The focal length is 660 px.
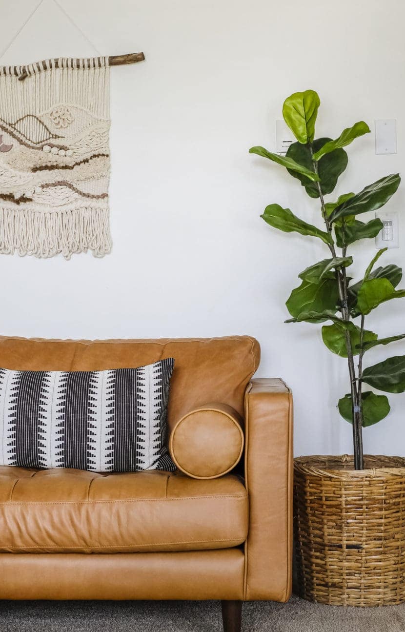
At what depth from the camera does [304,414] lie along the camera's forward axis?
2518mm

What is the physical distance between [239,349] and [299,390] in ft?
1.44

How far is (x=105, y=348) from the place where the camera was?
226 centimetres

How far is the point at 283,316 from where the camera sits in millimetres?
2545

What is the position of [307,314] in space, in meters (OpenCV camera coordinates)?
(0.33, 0.00, 2.09)

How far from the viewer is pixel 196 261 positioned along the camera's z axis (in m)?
2.57

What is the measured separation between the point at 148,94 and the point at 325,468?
5.15 feet

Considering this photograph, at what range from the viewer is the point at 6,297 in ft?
8.60

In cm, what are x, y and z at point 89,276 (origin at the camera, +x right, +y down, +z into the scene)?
(-45, -16, 260)

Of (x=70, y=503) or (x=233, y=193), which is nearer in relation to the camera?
(x=70, y=503)

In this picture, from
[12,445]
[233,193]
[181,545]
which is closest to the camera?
[181,545]

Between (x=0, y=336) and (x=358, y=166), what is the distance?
4.84 feet

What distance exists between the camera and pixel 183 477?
5.77ft

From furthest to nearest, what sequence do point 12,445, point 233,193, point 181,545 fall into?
point 233,193
point 12,445
point 181,545

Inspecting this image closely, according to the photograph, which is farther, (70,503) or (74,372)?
(74,372)

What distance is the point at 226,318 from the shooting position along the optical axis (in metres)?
2.56

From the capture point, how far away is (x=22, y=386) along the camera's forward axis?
2021 mm

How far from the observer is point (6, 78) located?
265 centimetres

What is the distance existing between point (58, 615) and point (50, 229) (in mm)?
1416

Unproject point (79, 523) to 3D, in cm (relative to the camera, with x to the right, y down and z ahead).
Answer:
(-31, 52, 164)

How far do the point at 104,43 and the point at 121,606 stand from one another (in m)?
2.07

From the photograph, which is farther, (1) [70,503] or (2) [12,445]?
(2) [12,445]

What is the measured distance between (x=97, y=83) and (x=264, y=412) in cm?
158
